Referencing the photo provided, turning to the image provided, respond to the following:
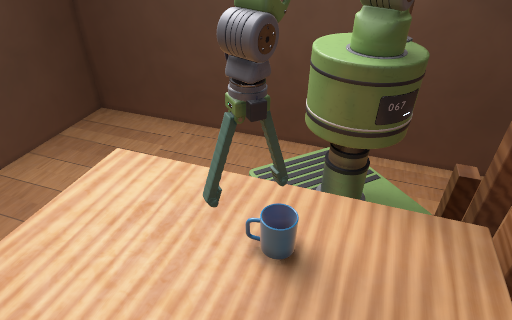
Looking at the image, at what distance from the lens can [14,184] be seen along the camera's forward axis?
222.8 cm

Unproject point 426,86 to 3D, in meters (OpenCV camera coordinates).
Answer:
(1.080, -0.466, 2.146)

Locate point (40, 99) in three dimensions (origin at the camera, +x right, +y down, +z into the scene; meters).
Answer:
(-1.622, -0.455, 2.550)

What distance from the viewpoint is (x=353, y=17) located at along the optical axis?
206.8 centimetres

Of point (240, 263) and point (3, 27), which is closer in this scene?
point (240, 263)

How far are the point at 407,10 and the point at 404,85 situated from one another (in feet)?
0.672

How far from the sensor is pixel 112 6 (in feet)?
8.402

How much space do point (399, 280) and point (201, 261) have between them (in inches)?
18.17

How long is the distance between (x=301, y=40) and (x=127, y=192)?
1.662 m

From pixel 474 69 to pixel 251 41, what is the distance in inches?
79.69

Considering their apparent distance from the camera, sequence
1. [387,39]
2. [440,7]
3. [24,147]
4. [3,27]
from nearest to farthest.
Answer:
[387,39]
[440,7]
[3,27]
[24,147]

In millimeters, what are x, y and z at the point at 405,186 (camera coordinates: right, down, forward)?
(991, 176, 2245)

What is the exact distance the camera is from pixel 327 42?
41.73 inches

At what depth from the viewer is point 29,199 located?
2.108 meters

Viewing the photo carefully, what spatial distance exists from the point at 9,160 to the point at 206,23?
1.705m

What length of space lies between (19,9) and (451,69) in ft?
9.241

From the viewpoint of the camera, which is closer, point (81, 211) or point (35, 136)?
point (81, 211)

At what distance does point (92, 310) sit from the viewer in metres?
0.708

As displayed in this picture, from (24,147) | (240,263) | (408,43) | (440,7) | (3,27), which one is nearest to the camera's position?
(240,263)

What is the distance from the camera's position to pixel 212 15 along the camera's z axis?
2347mm

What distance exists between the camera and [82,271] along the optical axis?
2.582 ft

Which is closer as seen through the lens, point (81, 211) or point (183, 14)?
point (81, 211)

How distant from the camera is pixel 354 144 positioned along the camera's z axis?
102.9 cm
